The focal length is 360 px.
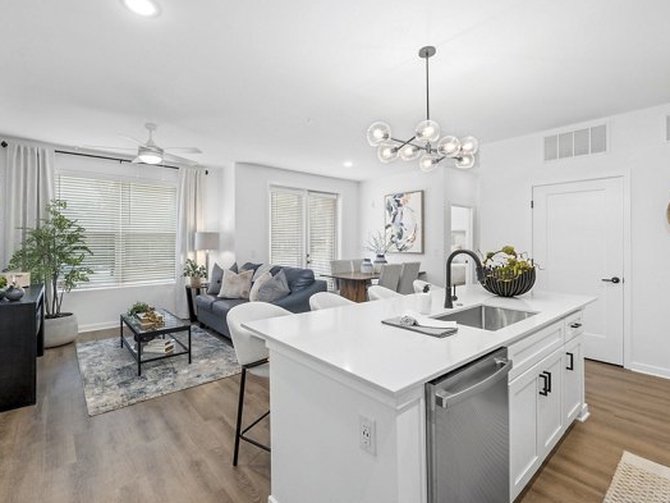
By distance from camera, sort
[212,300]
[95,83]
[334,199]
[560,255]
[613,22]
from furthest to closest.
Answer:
[334,199] → [212,300] → [560,255] → [95,83] → [613,22]

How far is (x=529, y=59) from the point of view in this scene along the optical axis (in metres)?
2.59

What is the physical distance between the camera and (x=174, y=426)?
2.55m

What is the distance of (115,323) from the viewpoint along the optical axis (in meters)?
5.37

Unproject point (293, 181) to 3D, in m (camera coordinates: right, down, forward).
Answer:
(-0.77, -1.32, 6.64)

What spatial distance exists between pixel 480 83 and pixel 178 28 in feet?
7.70

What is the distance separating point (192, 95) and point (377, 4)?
1.99 meters

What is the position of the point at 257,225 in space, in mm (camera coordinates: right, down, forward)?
(-1345, -448, 6198)

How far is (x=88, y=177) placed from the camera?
17.0 ft

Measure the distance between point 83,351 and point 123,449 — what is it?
8.24 ft

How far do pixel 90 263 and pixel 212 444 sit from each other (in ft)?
13.6

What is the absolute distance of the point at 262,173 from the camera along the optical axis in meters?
6.23

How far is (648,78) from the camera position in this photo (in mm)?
2890

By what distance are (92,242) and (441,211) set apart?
18.2 ft

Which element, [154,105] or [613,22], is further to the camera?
[154,105]

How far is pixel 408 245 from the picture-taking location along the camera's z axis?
6.78m

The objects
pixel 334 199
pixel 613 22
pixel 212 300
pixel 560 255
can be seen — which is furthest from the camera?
pixel 334 199

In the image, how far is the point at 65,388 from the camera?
3.21 meters

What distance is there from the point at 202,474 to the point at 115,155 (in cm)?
492

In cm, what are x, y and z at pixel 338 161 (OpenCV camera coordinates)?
(6, -148, 588)

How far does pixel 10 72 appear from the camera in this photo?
2.81 m

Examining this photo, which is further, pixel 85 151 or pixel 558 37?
pixel 85 151

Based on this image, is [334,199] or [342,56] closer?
[342,56]
